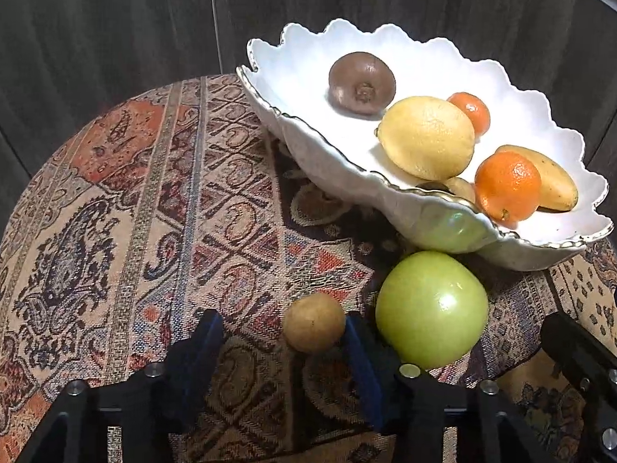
To narrow the gap between the small tan fruit located at (x=314, y=322) and the green apple located at (x=431, y=309) by nudging only the green apple located at (x=431, y=309), which side of the green apple located at (x=431, y=309) do you touch, left or right, in the camera's view? right
If a cloth were dragged sideways across the view toward the right, which would be the final one it met, the small tan fruit located at (x=314, y=322) or the patterned worktop located at (x=111, y=217)? the small tan fruit
Starting at the camera, which would the arm touch after the longer straight move, the green apple located at (x=431, y=309) or the patterned worktop located at (x=111, y=217)? the patterned worktop
With depth measured from the camera, does `depth(the patterned worktop located at (x=111, y=217)) < depth(the small tan fruit located at (x=314, y=322))` hold? no
Does nudging the patterned worktop located at (x=111, y=217) toward the left edge of the picture mean closing in on the green apple located at (x=431, y=309) sideways? no
